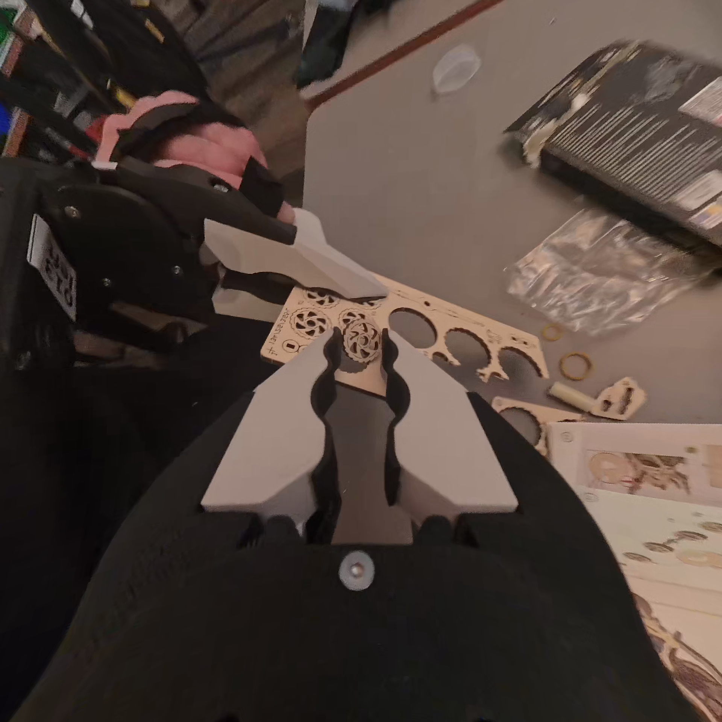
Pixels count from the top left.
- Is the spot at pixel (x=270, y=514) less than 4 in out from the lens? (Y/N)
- Y
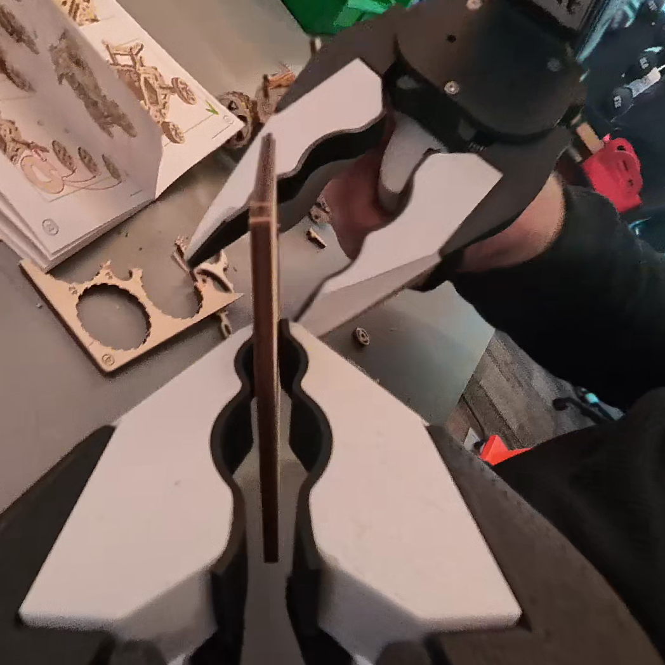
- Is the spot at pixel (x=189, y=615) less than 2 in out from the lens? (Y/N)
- N
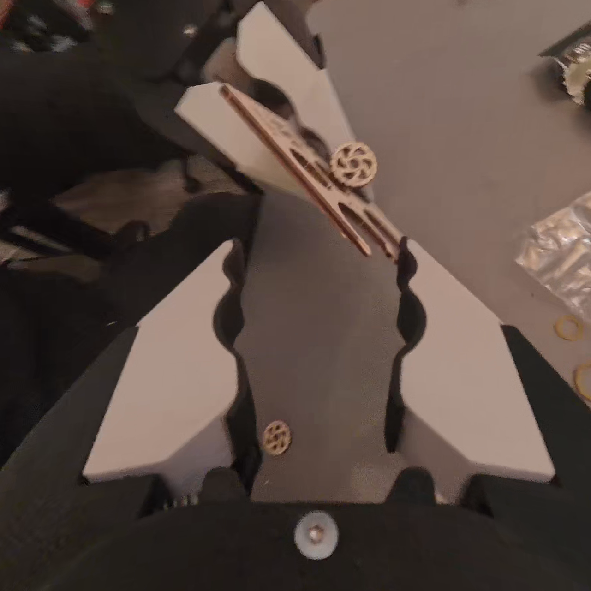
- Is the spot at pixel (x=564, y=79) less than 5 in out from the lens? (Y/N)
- N
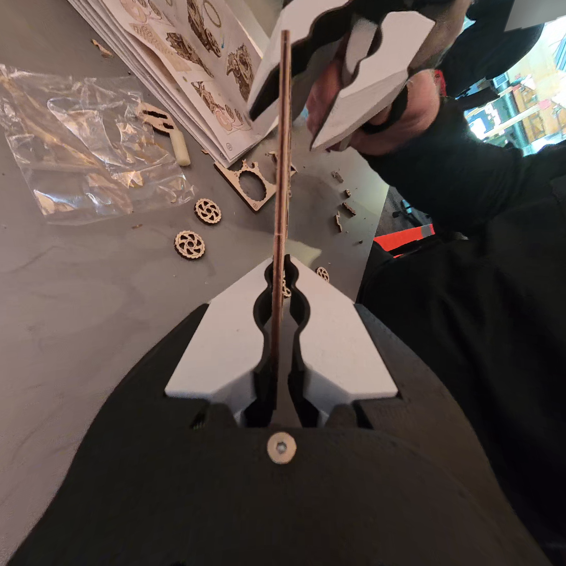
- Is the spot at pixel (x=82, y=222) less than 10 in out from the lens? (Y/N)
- Y
